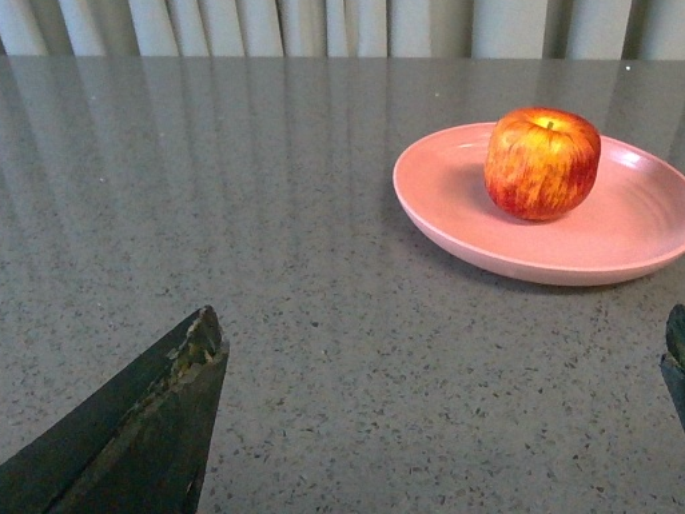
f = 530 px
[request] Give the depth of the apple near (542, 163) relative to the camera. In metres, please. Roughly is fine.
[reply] Roughly 0.31 metres
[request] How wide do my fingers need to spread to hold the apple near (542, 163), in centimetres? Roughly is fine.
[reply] Roughly 7 centimetres
